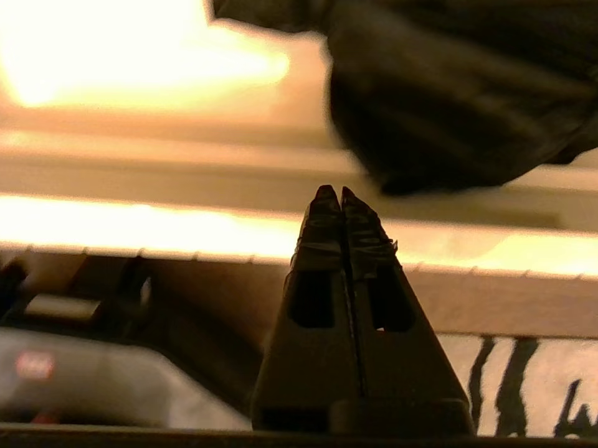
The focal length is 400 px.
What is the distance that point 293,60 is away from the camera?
0.225 m

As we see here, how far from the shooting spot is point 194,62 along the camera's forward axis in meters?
0.228

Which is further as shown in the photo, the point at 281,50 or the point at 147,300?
the point at 147,300

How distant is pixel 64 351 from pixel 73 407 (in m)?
0.057

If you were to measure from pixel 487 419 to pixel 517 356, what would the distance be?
0.430 feet

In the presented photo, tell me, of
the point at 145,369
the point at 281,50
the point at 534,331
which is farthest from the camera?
the point at 534,331

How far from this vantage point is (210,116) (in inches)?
9.33

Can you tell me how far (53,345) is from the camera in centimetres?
39.3

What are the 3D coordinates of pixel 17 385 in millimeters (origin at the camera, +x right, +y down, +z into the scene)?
(-280, 161, 398)

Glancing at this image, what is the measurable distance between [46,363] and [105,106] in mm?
293

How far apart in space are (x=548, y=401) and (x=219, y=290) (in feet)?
1.913

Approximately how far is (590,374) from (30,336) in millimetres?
801

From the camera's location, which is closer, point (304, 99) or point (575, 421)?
point (304, 99)

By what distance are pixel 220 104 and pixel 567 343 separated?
67.8 cm

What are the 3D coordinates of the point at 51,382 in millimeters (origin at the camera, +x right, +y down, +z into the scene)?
(-246, 158, 396)

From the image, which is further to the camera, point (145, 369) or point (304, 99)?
point (145, 369)

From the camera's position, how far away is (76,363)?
393 millimetres

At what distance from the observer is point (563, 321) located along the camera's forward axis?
0.630 meters

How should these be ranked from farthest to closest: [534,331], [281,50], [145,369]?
[534,331], [145,369], [281,50]

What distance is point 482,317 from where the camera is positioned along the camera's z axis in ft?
2.084

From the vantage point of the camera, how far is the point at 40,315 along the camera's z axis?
0.418m

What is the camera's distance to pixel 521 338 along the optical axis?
2.101 ft

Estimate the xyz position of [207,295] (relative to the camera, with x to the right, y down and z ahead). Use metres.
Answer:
(-0.142, 0.111, 0.624)
